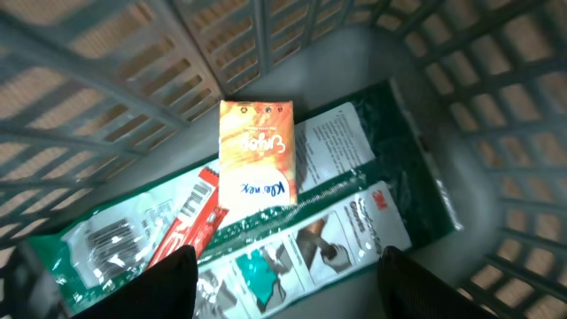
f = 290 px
Of the right or left border of the picture, which does the barcode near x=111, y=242 sit nearer to?
left
The barcode should sit in the middle of the final image. Adding canvas is not allowed, only trimming: which side, left or right?
right
If you listed the objects in the order a Hebrew reader scans a line, which comes first, the orange Kleenex tissue pack or the green packet near x=359, y=151?
the green packet
If this photo were mirrored top-to-bottom, would the green packet near x=359, y=151 appear on the left or right of the orange Kleenex tissue pack?
right
